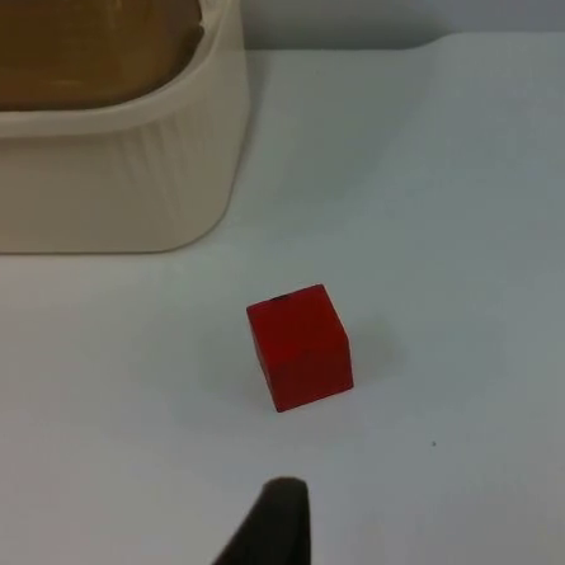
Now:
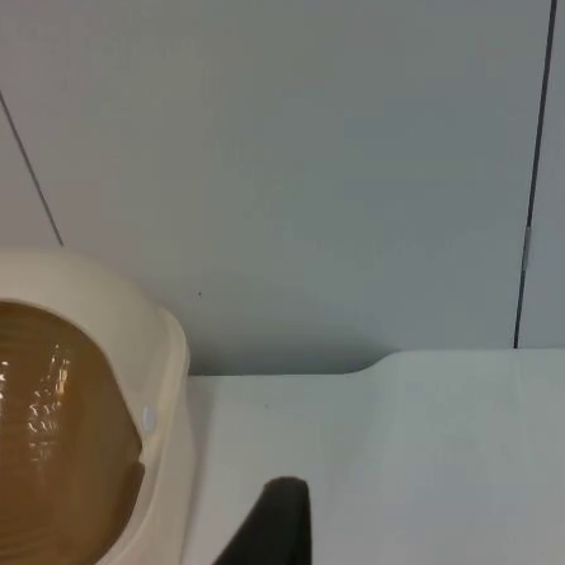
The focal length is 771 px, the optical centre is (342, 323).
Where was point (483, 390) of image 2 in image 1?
[540, 64]
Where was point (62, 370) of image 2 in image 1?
out of view
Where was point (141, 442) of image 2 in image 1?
[201, 10]
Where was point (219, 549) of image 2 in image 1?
[269, 172]
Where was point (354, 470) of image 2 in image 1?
[404, 121]
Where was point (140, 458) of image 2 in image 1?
[200, 23]
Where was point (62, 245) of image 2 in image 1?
out of view
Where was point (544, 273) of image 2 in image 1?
out of view
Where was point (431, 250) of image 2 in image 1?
out of view
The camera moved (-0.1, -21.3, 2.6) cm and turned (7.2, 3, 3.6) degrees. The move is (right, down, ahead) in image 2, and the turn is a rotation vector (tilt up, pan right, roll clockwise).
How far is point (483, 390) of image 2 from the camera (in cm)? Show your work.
In image 1: (540, 64)
Lens distortion: small
Corrected for the turn = (540, 64) rotated by (-7.2, -3, -3.6) degrees = (479, 160)
Shift in y = 160 - 390 = -230 px
Pixels from centre = 160 - 323 = -163 px
Depth = (focal length * move down - pixels from centre * move ahead) / shift = (771 * (-21.3) - (-163) * 2.6) / (-230) = (-16422.3 - (-423.8)) / (-230) = -15998.5 / (-230) = 69.6 cm
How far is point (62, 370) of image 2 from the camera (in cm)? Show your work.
In image 1: out of view, so can't triangulate
Depth ≈ 46.6 cm
